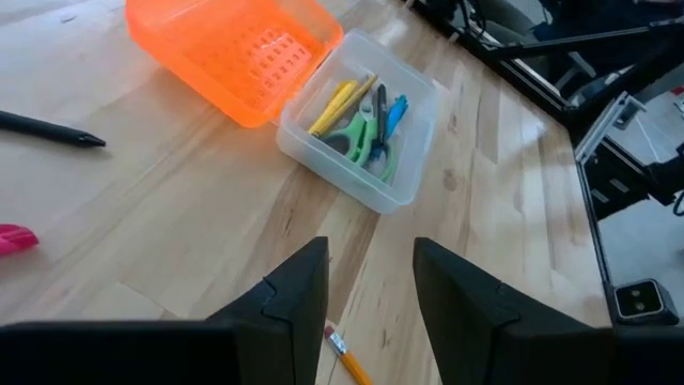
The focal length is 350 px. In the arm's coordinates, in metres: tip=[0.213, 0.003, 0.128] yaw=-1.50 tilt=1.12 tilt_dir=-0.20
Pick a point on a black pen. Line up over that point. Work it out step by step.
Black pen: pixel (22, 124)
Where the gripper would land: (252, 361)
Gap right in the image ≈ -0.165 m
Gap up in the image ≈ 0.110 m
Image right, in the arm's axes = (cos(yaw), sin(yaw)) = (cos(-1.50), sin(-1.50)) = (0.071, -0.997)
Image up, in the arm's axes = (-sin(yaw), cos(yaw)) = (0.997, 0.071)
Move = gap right × image right + gap up × image up = -0.165 × (0.071, -0.997) + 0.110 × (0.997, 0.071) = (0.098, 0.172) m
New position = tip + move = (0.213, 0.003) + (0.098, 0.172) = (0.311, 0.175) m
Distance to move = √(0.098² + 0.172²) = 0.198 m
Already lined up (within 0.02 m)? 0.198 ≥ 0.02, so no
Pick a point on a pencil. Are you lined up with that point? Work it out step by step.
Pencil: pixel (333, 337)
Where the gripper would land: (252, 361)
Gap right in the image ≈ 0.051 m
Gap up in the image ≈ 0.020 m
Image right, in the arm's axes = (cos(yaw), sin(yaw)) = (cos(-1.50), sin(-1.50)) = (0.071, -0.997)
Image up, in the arm's axes = (-sin(yaw), cos(yaw)) = (0.997, 0.071)
Move = gap right × image right + gap up × image up = 0.051 × (0.071, -0.997) + 0.020 × (0.997, 0.071) = (0.024, -0.049) m
New position = tip + move = (0.213, 0.003) + (0.024, -0.049) = (0.237, -0.046) m
Distance to move = √(0.024² + (-0.049)²) = 0.055 m
Lined up (within 0.02 m)? 0.055 ≥ 0.02, so no
